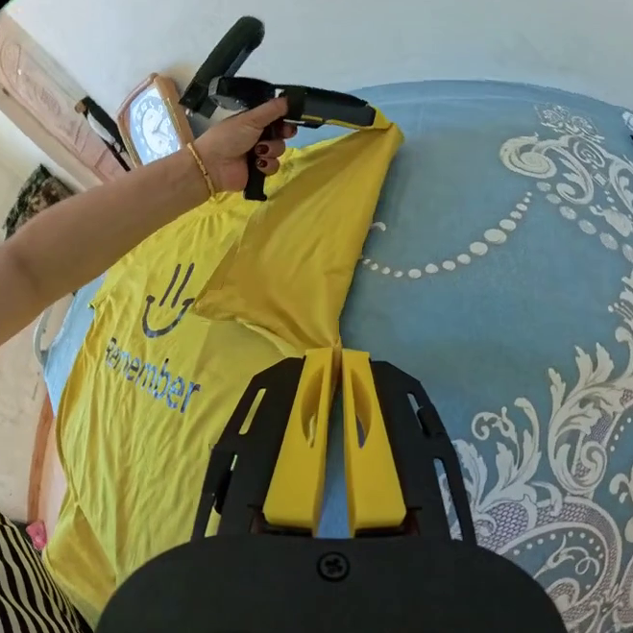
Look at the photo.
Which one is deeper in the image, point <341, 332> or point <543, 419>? point <341, 332>
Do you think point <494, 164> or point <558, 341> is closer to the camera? point <558, 341>
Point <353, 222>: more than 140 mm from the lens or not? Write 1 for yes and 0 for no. 1
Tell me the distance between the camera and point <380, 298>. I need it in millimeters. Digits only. 226
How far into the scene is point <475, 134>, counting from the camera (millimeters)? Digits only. 283
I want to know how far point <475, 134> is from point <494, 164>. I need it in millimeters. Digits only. 80
